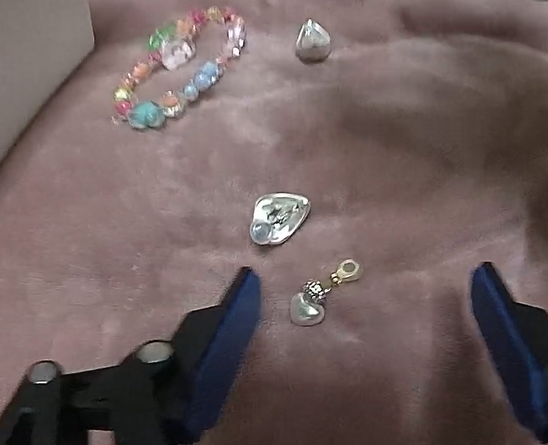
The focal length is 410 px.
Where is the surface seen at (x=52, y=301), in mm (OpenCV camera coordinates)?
(-90, 34, 146)

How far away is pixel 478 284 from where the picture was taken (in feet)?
0.36

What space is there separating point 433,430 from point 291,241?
0.285 ft

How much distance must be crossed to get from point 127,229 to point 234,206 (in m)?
0.05

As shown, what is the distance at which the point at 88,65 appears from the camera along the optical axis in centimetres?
20.8

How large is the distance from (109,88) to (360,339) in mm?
171

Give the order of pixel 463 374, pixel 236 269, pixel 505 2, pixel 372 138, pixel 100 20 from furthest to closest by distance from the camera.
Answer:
pixel 100 20, pixel 505 2, pixel 372 138, pixel 236 269, pixel 463 374

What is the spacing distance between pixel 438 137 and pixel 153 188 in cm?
12.8

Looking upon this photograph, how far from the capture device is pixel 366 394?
0.13 metres

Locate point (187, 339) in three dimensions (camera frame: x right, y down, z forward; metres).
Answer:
(-0.021, 0.027, 0.092)

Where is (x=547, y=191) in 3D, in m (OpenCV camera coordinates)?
(0.121, -0.011, 0.153)

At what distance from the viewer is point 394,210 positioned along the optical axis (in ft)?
0.52

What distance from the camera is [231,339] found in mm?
101

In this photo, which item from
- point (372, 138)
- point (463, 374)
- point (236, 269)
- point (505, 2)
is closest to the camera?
point (463, 374)

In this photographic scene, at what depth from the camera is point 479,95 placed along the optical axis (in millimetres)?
177

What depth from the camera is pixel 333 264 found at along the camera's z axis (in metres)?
0.15

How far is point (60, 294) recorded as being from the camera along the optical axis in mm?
147

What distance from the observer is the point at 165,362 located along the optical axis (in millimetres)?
81

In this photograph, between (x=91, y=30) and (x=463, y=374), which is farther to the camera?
(x=91, y=30)

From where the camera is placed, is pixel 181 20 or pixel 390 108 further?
pixel 181 20

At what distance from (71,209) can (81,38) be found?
10.6cm

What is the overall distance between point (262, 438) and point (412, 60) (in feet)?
0.62
